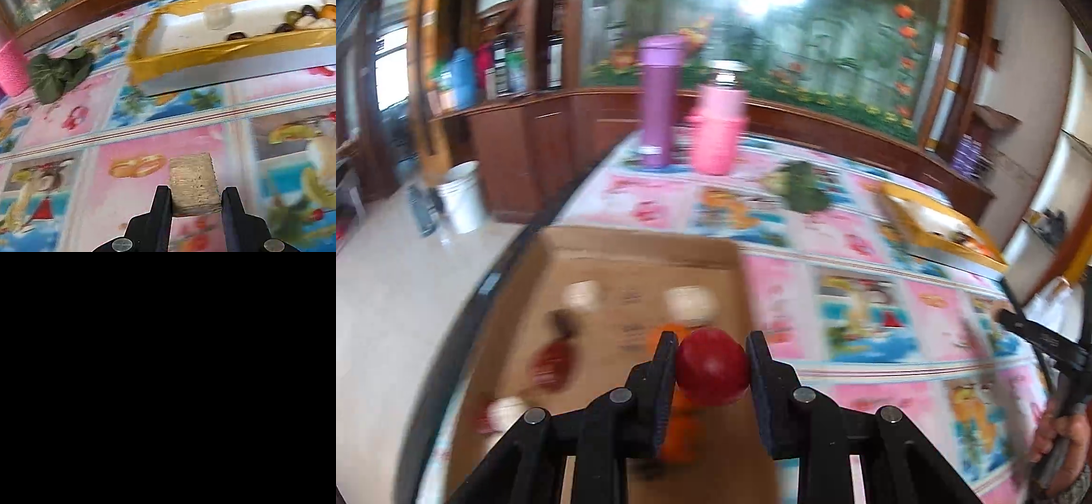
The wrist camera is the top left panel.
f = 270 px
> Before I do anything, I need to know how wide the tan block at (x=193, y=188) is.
0.8 inches
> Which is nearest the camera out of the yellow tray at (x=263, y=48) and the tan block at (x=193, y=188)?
The tan block
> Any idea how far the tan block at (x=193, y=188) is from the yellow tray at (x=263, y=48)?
6.5 inches
